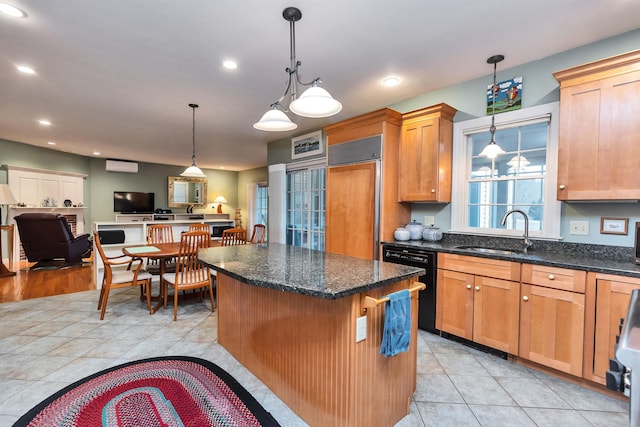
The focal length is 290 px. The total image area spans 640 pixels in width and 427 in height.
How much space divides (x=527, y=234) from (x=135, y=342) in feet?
12.1

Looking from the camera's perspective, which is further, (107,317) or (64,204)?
(64,204)

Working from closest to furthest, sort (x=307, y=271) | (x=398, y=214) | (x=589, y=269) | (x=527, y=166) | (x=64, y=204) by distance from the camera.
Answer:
(x=307, y=271), (x=589, y=269), (x=527, y=166), (x=398, y=214), (x=64, y=204)

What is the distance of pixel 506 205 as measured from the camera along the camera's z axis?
2.93 m

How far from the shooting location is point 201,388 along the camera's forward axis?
6.53 ft

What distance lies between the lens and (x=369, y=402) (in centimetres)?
149

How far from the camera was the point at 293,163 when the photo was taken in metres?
5.05

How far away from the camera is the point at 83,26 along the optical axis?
2.13 metres

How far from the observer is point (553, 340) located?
82.4 inches

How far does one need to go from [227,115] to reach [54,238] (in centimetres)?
442

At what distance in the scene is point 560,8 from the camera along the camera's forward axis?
6.33 feet

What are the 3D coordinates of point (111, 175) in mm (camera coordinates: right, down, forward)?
(-5784, -1054, 8062)

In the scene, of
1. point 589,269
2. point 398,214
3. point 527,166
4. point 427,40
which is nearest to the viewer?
point 589,269

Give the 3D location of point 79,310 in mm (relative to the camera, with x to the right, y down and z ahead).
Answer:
(-2860, 1154, 3457)

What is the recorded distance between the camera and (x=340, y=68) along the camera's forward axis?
276cm

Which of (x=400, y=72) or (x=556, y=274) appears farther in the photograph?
(x=400, y=72)

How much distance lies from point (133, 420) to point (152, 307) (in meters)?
2.17

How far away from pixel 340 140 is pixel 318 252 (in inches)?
69.0

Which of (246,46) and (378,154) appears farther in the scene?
(378,154)

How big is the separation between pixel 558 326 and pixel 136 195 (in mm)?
9450

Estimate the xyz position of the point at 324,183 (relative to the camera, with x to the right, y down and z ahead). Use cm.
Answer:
(7, -45, 440)

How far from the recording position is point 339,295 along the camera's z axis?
1.23m

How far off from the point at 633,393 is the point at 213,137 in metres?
5.77
